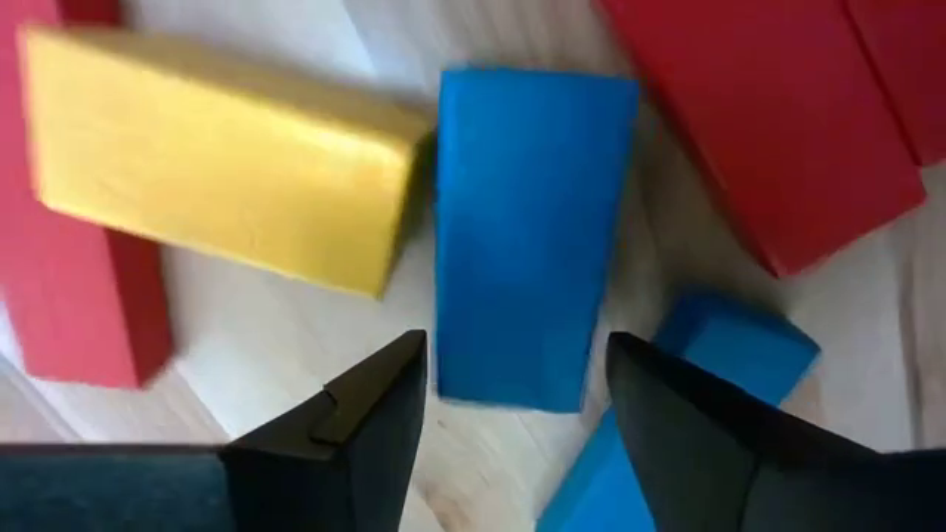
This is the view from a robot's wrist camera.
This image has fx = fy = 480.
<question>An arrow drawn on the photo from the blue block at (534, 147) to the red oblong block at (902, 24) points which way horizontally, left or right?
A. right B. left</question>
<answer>A</answer>
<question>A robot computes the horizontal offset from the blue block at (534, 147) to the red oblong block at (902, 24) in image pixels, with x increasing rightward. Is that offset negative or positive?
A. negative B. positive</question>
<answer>B</answer>
